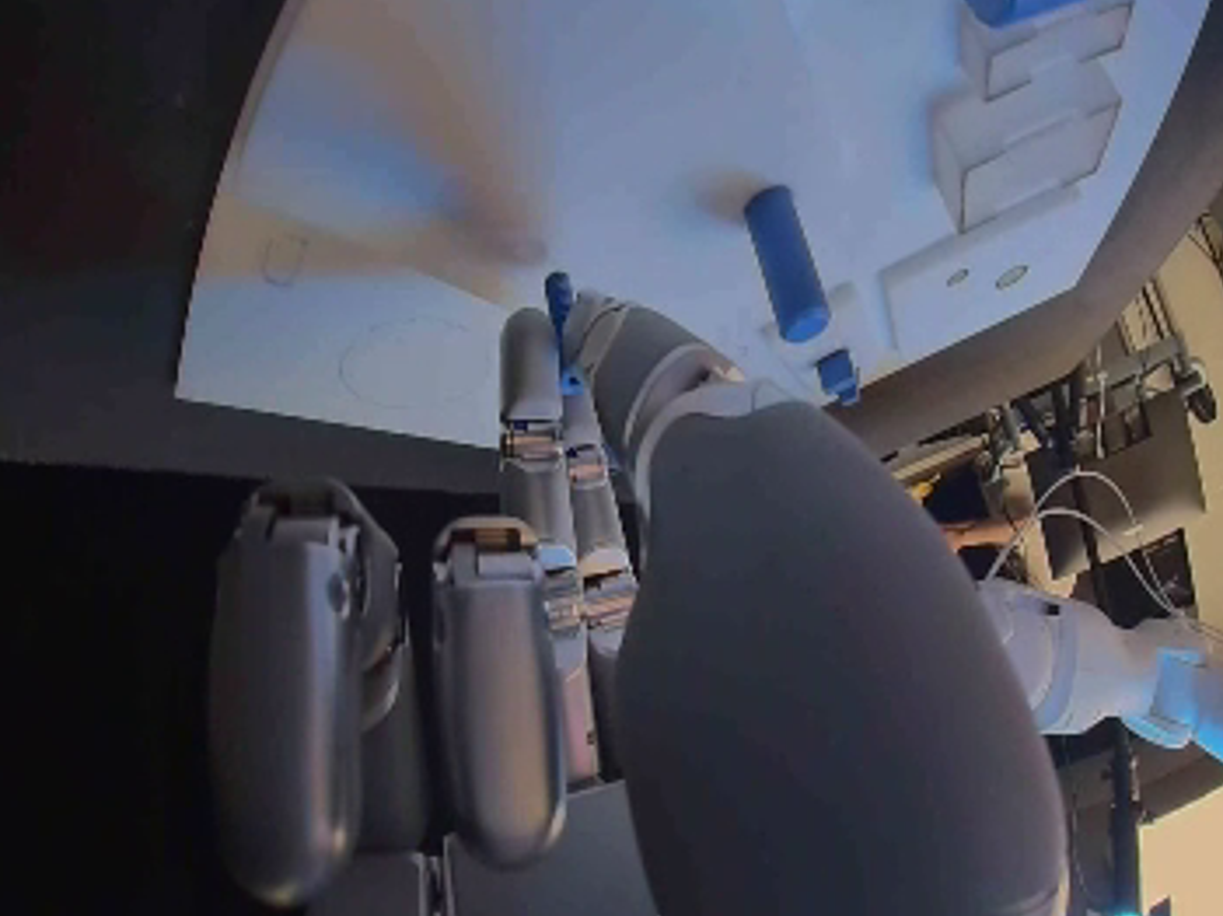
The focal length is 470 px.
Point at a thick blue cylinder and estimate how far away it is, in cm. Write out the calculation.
Location: (780, 239)
Endpoints: (765, 189), (809, 337)
Size in pixels = √((809 - 765)² + (337 - 189)²) = 154 px
True size ≈ 4.0 cm
Distance from the camera = focal length · true size / size in pixels = 470 · 4.0 / 154 = 12.2 cm
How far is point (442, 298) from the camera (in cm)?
14.7
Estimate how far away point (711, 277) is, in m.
0.181
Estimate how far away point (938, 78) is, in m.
0.112
